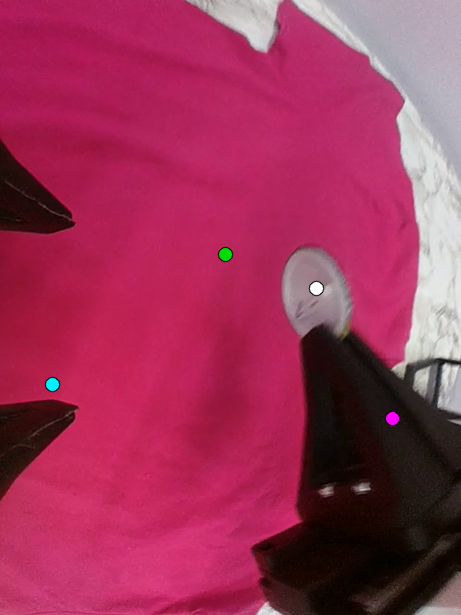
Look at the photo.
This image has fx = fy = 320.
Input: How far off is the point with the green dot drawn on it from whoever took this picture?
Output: It's 18.7 cm away.
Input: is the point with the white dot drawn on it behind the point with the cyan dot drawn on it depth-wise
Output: Nope.
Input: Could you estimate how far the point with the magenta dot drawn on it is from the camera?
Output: 9.1 cm.
